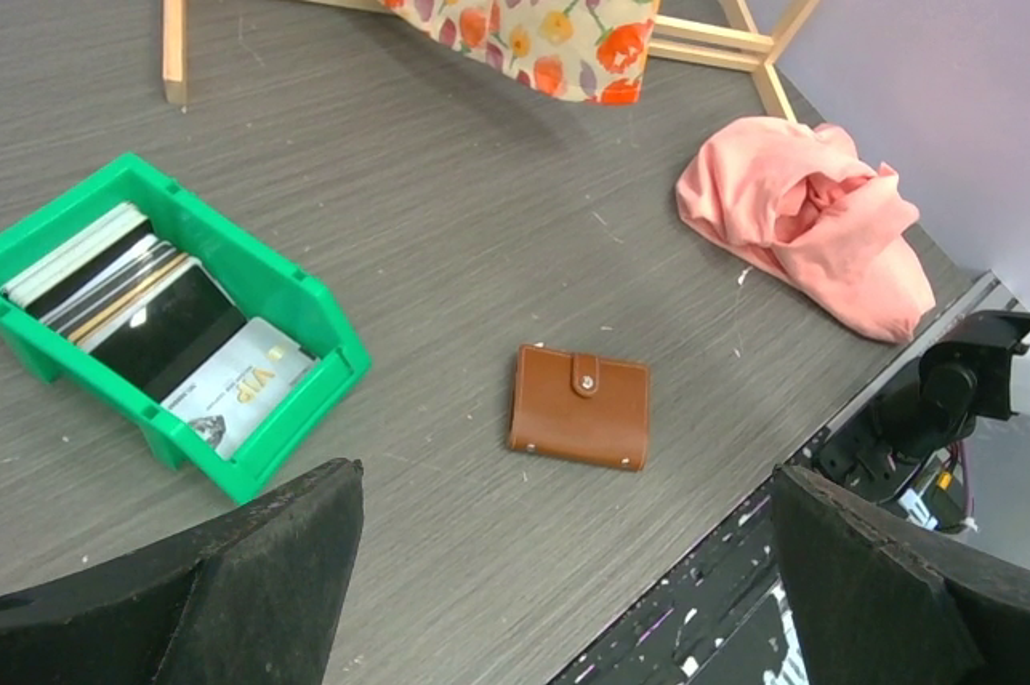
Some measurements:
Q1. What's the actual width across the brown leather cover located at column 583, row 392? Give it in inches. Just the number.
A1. 4.1

